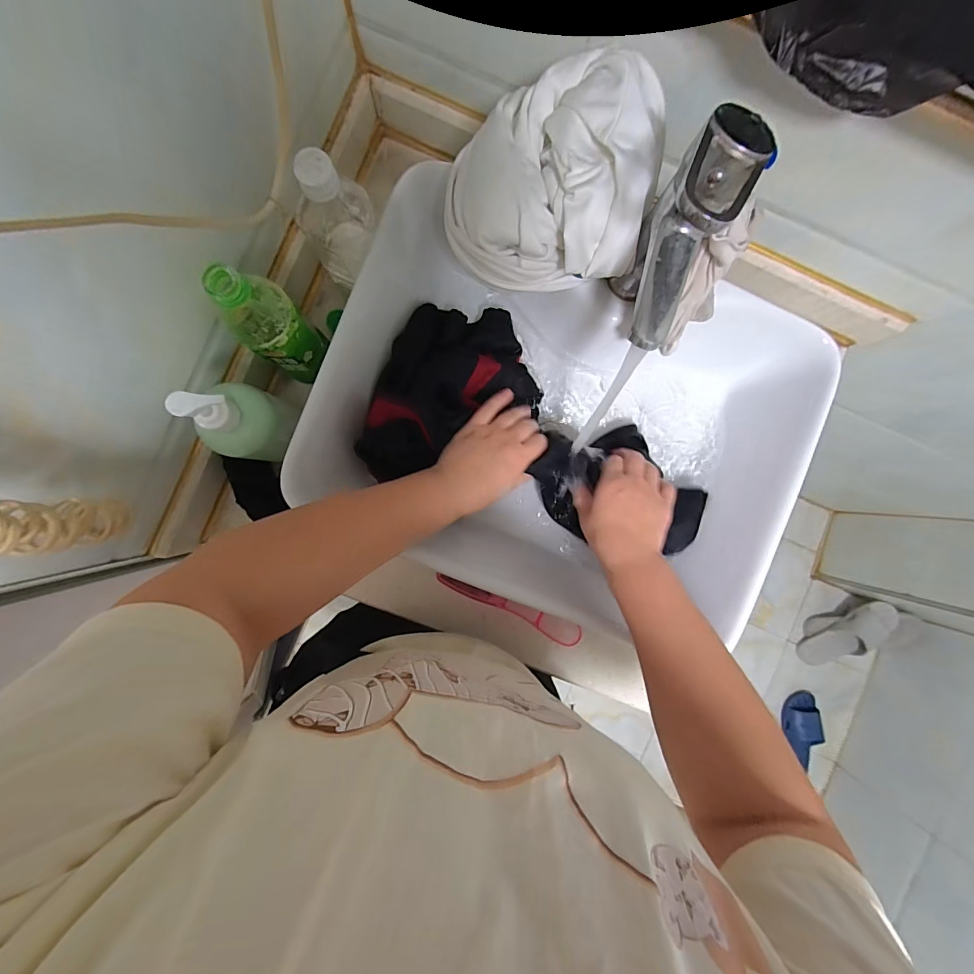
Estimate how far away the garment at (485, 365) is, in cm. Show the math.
Opposite edges: (369, 400), (707, 493)
True span ~ 38.0 cm
Apparent span = sqrt((707 - 369)**2 + (493 - 400)**2) = 351 px
Focal length ~ 420 px
Distance from the camera = focal length * true span / apparent span = 420 * 38.0 / 351 = 45.5 cm
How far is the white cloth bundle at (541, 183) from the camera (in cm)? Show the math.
Opposite edges: (562, 59), (562, 290)
True span ~ 19.2 cm
Apparent span = 290 - 59 = 231 px
Distance from the camera = focal length * true span / apparent span = 420 * 19.2 / 231 = 34.9 cm
